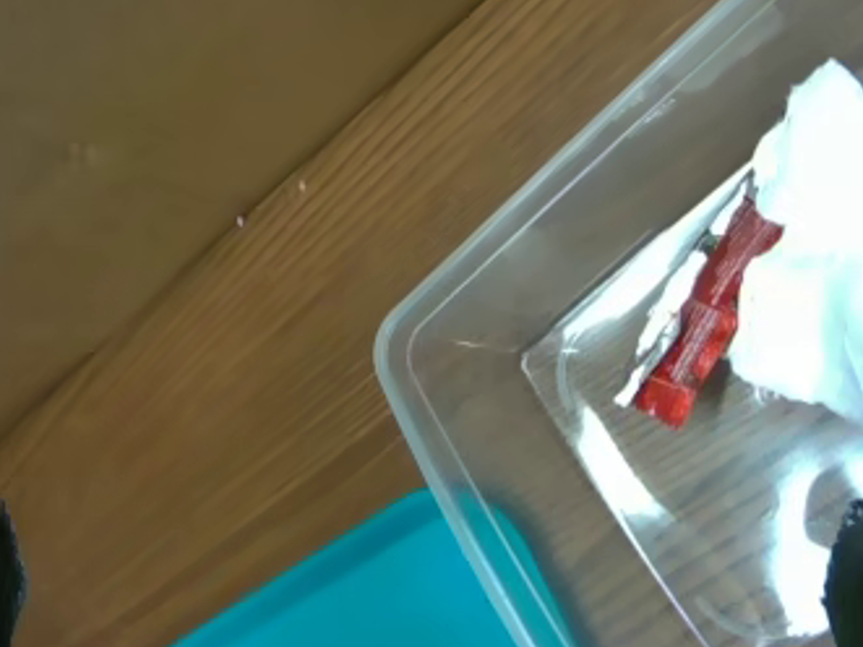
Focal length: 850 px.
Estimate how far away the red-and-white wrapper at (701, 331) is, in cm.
32.0
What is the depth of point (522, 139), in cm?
42.2
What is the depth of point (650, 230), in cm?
36.6
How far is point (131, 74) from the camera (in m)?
0.384
